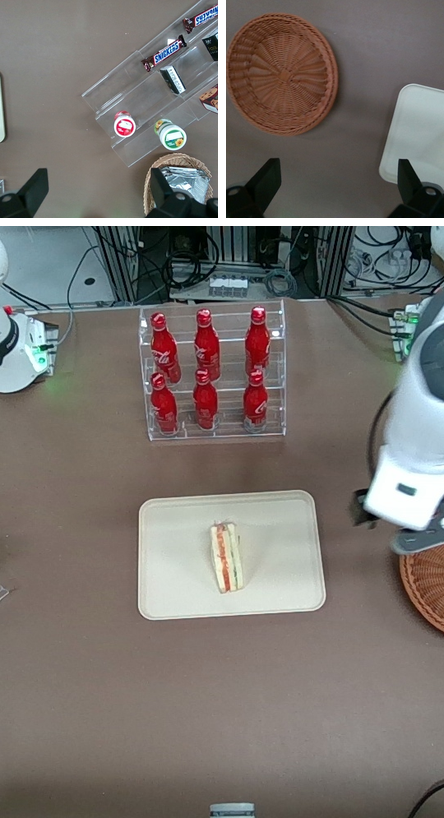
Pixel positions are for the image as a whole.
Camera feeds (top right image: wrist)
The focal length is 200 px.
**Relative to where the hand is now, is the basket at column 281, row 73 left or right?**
Left

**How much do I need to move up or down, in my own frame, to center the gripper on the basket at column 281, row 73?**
Up 0.052 m

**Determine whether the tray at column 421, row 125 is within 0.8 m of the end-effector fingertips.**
Yes

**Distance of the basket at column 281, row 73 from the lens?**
0.517 m

